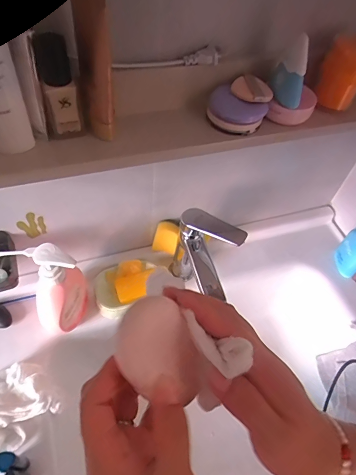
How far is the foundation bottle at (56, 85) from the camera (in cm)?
36.2
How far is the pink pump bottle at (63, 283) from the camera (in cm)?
54.9
